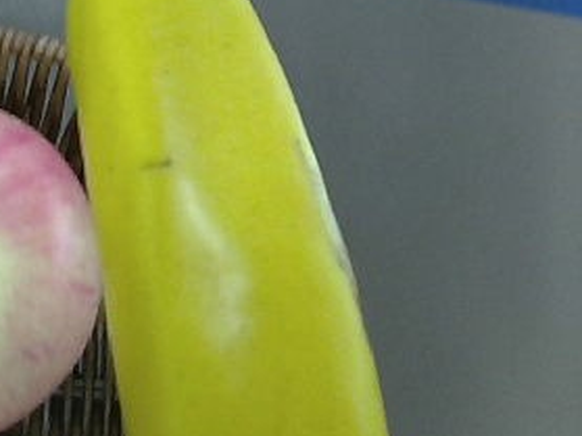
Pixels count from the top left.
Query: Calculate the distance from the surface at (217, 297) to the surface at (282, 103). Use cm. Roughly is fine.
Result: 4
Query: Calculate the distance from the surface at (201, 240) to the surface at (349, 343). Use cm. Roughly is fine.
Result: 3
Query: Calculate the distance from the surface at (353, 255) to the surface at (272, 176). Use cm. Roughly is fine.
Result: 17
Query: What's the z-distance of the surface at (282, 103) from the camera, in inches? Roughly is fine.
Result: 6
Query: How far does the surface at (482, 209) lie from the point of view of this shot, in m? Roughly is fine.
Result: 0.33
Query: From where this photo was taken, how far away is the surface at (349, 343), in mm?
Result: 148
